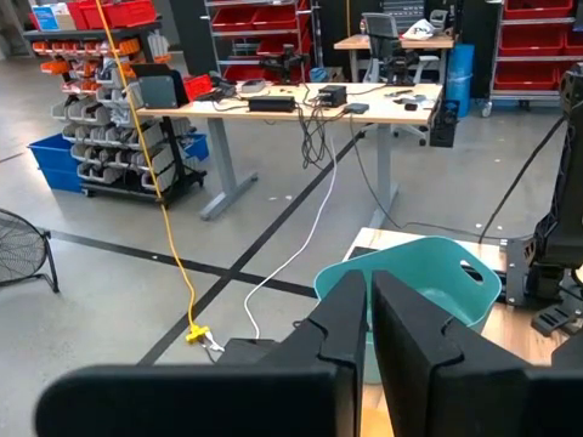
I want the depth gap: how far behind the surface at (30, 393) is the surface at (108, 295)? About 0.51 m further away.
Distance of the surface at (135, 97) relative to the surface at (30, 393)? 1.73 m or so.
Can you tell me which is farther away, the surface at (528, 198) or the surface at (35, 176)? The farther one is the surface at (35, 176).
